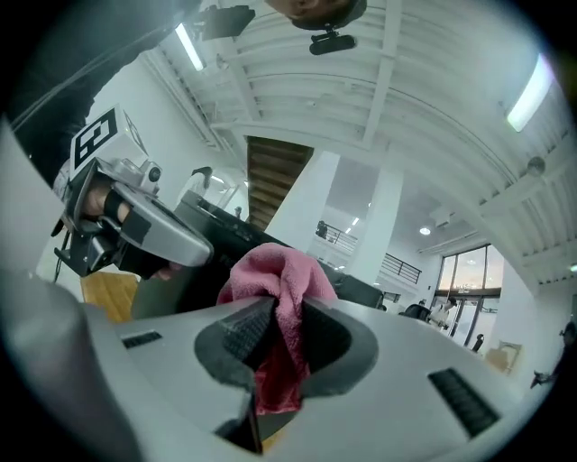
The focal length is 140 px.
Query: Tell me the distance between the point at [362, 270] and the point at [291, 251]. Measure in cm.
Result: Around 106 centimeters, point to point.
Query: Tell me the distance between the point at [224, 163] and the point at [221, 145]. Measure in cm.
Result: Around 89 centimeters, point to point.
Query: Tell me the distance between the point at [179, 209] and the point at [261, 215]. Measure in cm.
Result: Around 315 centimeters, point to point.
